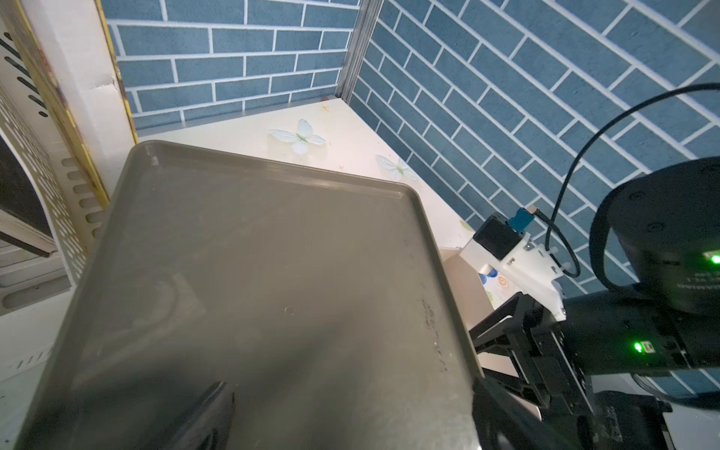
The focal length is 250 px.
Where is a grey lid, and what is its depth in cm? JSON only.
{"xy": [263, 277], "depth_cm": 14.0}
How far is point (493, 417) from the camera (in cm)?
8.0
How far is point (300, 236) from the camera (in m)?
0.162
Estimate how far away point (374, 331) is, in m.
0.147
